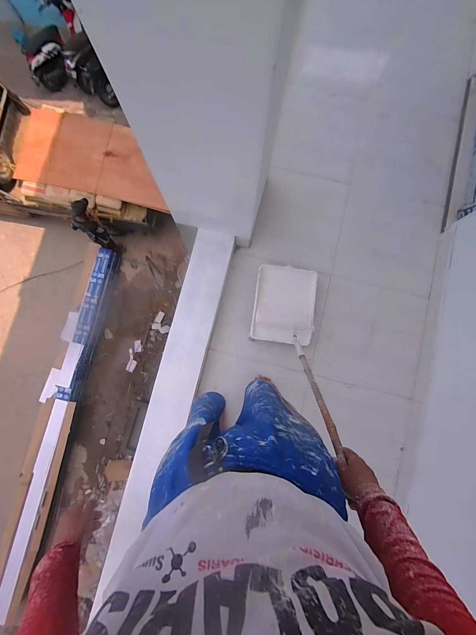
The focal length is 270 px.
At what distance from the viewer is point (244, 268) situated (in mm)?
1349

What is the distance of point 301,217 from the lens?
1.381m

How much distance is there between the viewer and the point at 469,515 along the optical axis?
0.951 meters

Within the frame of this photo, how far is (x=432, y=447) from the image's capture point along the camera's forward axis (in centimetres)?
111.6

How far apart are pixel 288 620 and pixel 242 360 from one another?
111.9 cm

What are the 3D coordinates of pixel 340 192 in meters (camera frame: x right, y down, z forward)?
(0.500, -0.607, 1.328)

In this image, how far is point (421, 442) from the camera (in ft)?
3.842

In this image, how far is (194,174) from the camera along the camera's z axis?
1118 mm

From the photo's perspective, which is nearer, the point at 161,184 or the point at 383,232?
the point at 161,184

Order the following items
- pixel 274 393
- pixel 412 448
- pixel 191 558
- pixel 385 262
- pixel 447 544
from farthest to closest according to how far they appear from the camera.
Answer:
pixel 385 262
pixel 412 448
pixel 447 544
pixel 274 393
pixel 191 558

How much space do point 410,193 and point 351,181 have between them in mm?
312

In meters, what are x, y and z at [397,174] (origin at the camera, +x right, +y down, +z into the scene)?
(0.827, -0.743, 1.417)

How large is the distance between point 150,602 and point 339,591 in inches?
5.48

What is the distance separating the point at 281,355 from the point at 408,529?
0.882 metres

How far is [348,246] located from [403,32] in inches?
45.69

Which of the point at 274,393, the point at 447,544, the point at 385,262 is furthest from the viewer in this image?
the point at 385,262

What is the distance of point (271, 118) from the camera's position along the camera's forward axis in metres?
1.089

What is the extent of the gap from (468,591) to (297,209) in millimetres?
1612

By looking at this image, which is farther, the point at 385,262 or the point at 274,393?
the point at 385,262

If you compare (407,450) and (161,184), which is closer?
(161,184)

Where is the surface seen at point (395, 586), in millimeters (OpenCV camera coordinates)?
(210, 359, 364)

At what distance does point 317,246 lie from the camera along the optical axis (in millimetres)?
1392

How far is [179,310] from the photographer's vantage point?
122.0cm
